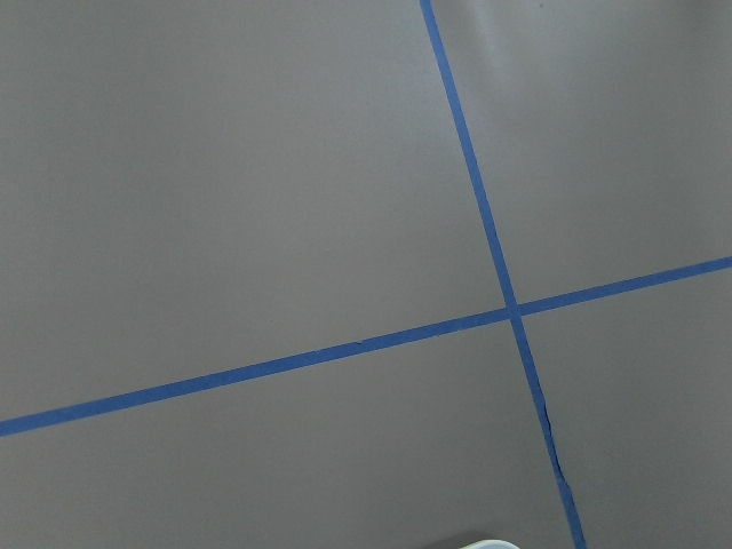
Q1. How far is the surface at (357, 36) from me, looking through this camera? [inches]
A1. about 18.6 in

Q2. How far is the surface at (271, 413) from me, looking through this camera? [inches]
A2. about 15.4 in

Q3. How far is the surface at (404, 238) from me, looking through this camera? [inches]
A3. about 17.3 in

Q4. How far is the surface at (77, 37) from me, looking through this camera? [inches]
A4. about 16.7 in

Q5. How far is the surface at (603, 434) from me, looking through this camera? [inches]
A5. about 17.1 in

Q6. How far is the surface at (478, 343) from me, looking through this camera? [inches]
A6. about 17.0 in

